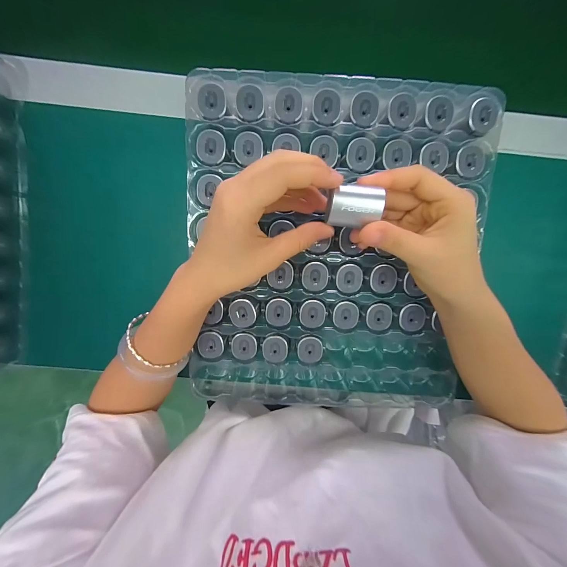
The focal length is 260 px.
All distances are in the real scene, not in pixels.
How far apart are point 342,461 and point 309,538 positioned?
0.217ft

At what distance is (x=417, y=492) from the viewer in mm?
211

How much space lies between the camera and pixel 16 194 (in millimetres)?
280

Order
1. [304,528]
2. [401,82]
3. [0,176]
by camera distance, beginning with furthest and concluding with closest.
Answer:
1. [0,176]
2. [401,82]
3. [304,528]

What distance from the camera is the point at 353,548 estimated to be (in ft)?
0.597

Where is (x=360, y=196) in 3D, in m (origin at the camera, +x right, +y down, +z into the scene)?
(0.052, -0.059, 0.174)

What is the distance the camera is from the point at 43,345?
339mm

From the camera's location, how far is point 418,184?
18.1 cm

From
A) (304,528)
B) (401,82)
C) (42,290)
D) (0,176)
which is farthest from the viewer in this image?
(42,290)

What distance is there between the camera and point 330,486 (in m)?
0.219

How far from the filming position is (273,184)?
0.157 metres

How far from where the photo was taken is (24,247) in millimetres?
295

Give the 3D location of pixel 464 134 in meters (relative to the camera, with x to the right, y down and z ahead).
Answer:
(0.171, -0.141, 0.243)

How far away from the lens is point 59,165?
31.3cm

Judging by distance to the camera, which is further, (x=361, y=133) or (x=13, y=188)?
(x=13, y=188)

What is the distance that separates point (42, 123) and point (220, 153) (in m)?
0.218

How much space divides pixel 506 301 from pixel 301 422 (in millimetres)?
365

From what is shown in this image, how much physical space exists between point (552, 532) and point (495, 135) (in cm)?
30.4

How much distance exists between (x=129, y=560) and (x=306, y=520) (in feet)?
0.387

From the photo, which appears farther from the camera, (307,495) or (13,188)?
(13,188)

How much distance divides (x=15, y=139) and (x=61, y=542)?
36.6 cm

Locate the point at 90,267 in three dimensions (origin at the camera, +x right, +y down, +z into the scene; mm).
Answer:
(-286, -24, 382)

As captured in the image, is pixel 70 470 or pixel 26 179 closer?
pixel 70 470
